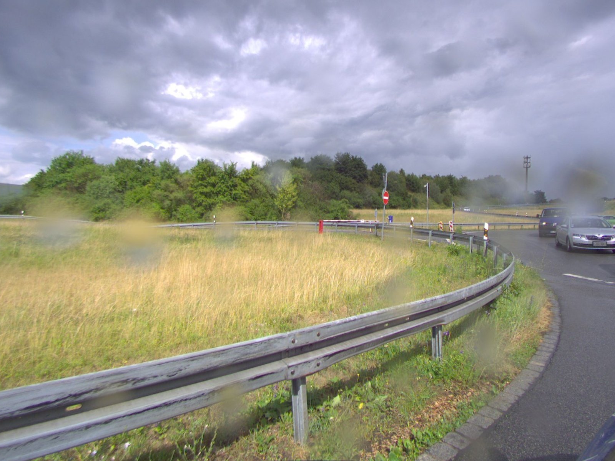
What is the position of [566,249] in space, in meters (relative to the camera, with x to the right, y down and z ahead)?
(10.54, 0.77, 15.25)

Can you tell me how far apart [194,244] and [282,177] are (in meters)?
26.9

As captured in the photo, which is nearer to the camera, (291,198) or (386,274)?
(386,274)

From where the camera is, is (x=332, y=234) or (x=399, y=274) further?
(x=332, y=234)

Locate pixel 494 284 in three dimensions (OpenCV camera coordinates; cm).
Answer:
(261, 72, 524)

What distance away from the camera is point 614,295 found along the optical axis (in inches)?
289

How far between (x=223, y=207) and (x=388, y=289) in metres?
46.1

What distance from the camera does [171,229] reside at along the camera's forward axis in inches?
1213

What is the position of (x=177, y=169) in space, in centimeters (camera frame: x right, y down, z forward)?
(-1920, -871, 5698)

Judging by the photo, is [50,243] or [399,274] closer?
[399,274]

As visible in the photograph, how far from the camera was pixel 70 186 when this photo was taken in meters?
59.4

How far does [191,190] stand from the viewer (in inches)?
2056

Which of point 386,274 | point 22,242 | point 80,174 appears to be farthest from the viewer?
point 80,174

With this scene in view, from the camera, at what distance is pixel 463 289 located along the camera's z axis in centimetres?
805

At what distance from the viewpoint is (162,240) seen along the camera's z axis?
26.2 m

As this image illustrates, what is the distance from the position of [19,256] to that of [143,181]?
44509mm

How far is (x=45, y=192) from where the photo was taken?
60.7 metres

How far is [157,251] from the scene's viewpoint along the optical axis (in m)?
21.5

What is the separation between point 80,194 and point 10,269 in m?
45.9

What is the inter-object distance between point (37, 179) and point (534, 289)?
82368mm

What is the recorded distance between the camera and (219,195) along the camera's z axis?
5197 centimetres

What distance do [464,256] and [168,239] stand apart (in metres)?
20.1

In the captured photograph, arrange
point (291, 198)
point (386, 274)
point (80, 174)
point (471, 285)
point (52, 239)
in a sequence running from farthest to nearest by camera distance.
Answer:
point (80, 174) → point (291, 198) → point (52, 239) → point (386, 274) → point (471, 285)
